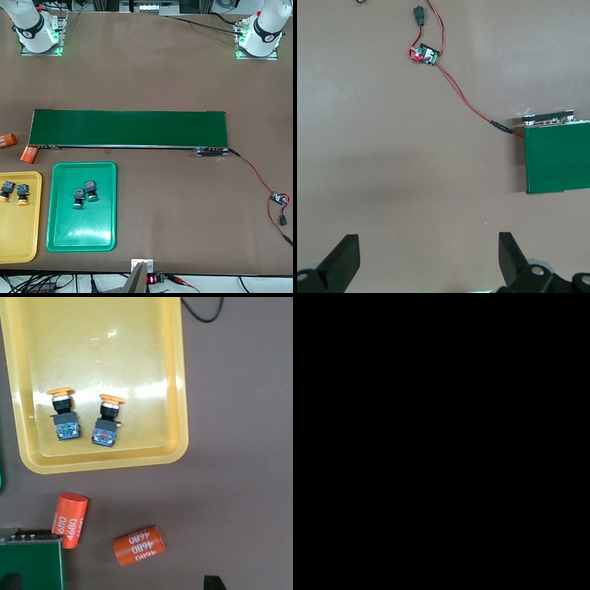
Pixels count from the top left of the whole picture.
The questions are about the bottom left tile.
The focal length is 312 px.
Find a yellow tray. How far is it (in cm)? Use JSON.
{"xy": [95, 324], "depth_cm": 48.3}
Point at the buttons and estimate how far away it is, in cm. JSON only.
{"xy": [64, 415], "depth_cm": 47.7}
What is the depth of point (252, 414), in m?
0.517
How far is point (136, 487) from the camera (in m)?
0.529
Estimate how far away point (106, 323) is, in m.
0.484
